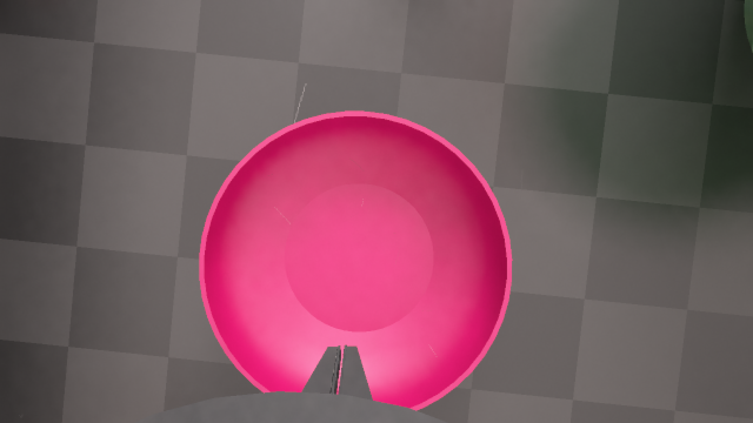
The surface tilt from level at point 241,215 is 49°.
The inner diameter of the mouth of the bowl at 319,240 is 126 millimetres.
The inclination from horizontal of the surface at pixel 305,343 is 32°.
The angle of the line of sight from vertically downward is 1°.
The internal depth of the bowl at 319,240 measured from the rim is 30 millimetres.
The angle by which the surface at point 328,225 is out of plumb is 90°.
